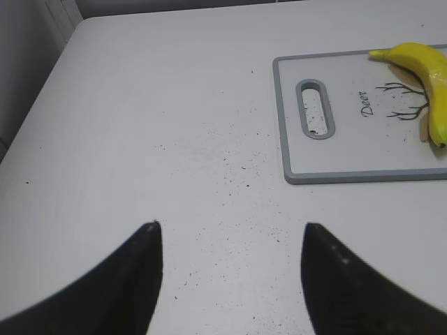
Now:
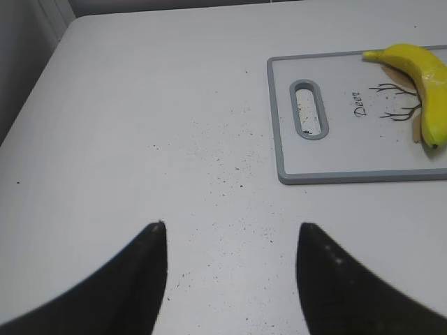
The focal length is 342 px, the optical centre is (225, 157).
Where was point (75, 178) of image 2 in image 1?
[83, 178]
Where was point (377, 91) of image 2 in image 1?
[384, 90]
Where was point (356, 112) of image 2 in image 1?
[363, 111]
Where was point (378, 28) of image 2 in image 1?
[384, 28]
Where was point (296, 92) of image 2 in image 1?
[302, 92]
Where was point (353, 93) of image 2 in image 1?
[360, 93]
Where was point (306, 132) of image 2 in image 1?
[313, 131]
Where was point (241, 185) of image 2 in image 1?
[247, 185]
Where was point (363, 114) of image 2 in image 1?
[370, 113]
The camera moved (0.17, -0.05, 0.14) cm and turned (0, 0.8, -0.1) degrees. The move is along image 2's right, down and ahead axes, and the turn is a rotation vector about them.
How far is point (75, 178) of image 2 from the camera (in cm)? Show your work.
Same point in image 1: (83, 178)
Lens distortion: small
With the camera's turn undone = (83, 178) rotated by (0, -0.8, 0.1) degrees = (77, 178)
Shift in x = 77 - 75 = 2 px, too small to triangulate
Depth: about 41.8 cm
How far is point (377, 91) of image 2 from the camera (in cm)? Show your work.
Same point in image 1: (384, 90)
Lens distortion: small
With the camera's turn undone = (384, 90) rotated by (0, -0.8, 0.1) degrees = (378, 91)
Shift in x = 378 - 377 = 1 px, too small to triangulate
Depth: about 45.6 cm
